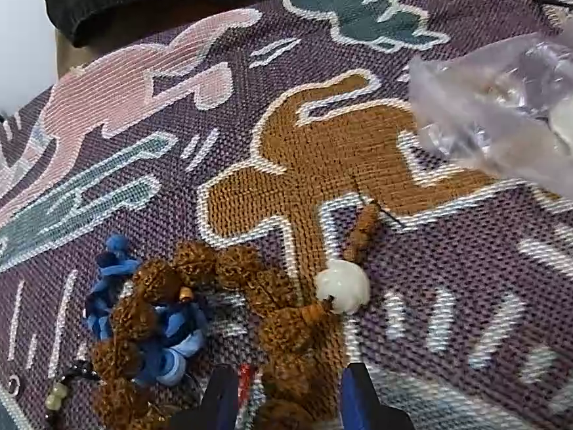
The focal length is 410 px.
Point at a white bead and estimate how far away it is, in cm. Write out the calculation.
Position in the image: (344, 282)
Opposite edges: (324, 269), (363, 306)
Size in the image = sqrt((363 - 324)^2 + (306 - 269)^2) = 54 px
True size ≈ 2.1 cm
Distance from the camera = focal length * true size / size in the image = 410 * 2.1 / 54 = 15.9 cm
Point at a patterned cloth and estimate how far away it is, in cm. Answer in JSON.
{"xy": [245, 125], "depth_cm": 22.2}
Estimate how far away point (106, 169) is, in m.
0.25
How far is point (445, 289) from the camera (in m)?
0.14
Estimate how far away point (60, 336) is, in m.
0.19
